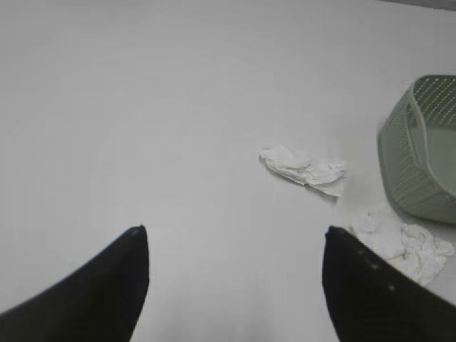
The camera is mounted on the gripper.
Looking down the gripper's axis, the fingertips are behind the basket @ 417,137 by 0.273 m.
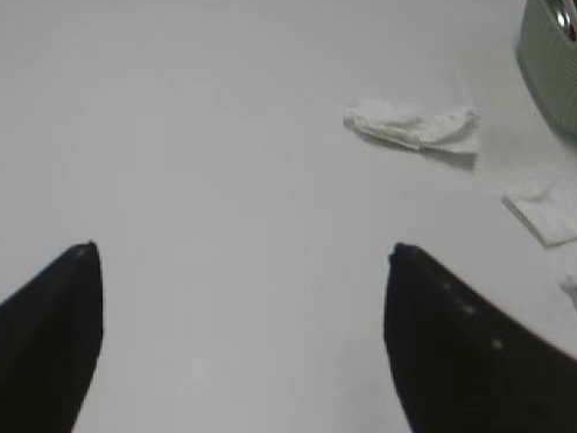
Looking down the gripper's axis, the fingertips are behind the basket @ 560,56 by 0.321 m.
